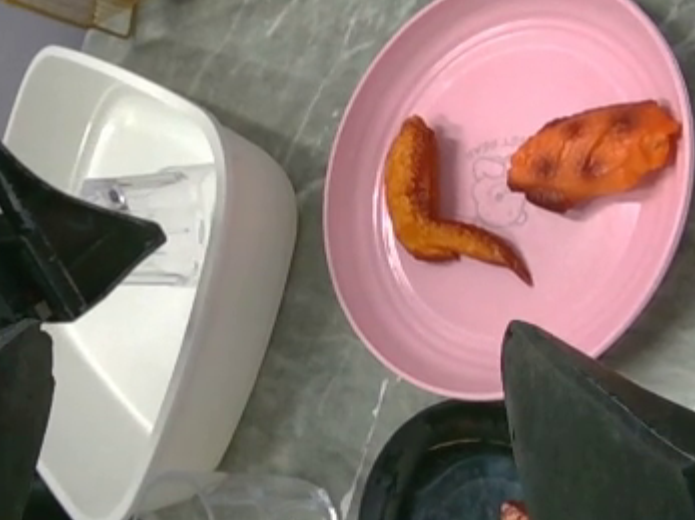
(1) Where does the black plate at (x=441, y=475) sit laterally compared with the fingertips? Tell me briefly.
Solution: For the black plate at (x=441, y=475): 70 mm right.
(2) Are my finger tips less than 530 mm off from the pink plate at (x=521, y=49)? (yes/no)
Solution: yes
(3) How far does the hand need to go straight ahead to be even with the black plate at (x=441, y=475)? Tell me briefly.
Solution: About 72 mm along the axis.
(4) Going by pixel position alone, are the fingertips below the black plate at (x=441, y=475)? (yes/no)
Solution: No.
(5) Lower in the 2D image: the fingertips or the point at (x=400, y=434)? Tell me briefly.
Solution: The point at (x=400, y=434) is lower in the 2D image.
